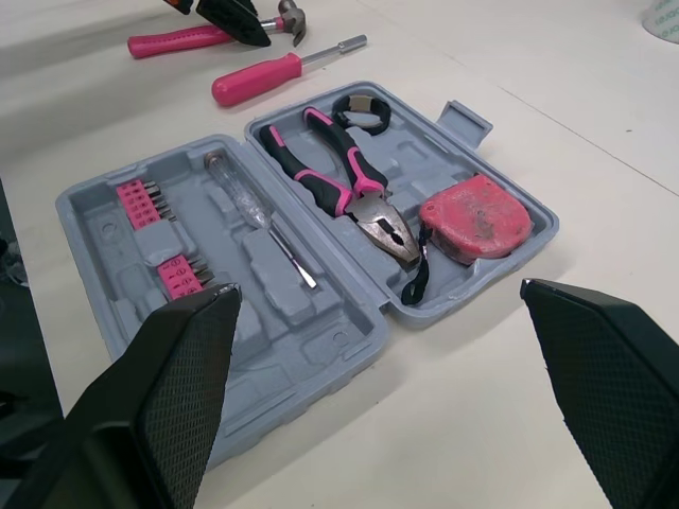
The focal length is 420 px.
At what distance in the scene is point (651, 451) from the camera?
6.1cm

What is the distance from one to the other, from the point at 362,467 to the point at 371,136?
0.230 m

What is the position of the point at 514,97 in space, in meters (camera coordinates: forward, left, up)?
(0.385, -0.160, 0.145)

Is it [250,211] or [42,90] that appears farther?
[42,90]

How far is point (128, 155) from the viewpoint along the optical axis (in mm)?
329

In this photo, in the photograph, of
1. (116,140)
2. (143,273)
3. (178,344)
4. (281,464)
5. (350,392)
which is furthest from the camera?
(116,140)

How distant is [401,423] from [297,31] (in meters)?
0.410

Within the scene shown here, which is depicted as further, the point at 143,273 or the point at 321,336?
the point at 143,273

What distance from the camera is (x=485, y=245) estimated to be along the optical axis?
0.767 ft

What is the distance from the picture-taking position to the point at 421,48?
44.3 cm

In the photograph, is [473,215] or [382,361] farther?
[473,215]

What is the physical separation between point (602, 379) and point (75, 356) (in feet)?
0.794

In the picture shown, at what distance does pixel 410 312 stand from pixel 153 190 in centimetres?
18.4

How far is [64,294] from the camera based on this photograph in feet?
0.805

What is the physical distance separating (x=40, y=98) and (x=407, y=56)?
353mm

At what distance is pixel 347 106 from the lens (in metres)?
0.339

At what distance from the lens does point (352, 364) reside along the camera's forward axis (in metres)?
0.199

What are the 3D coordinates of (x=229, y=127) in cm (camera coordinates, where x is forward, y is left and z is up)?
(35.5, 9.6, 10.7)

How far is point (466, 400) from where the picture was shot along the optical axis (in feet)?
0.702

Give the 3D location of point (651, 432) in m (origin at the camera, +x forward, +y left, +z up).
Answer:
(0.061, -0.046, -0.027)

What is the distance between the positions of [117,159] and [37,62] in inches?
7.73

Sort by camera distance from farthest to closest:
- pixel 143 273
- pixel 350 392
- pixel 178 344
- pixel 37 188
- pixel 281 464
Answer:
pixel 37 188 → pixel 143 273 → pixel 350 392 → pixel 281 464 → pixel 178 344

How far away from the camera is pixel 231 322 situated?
96mm
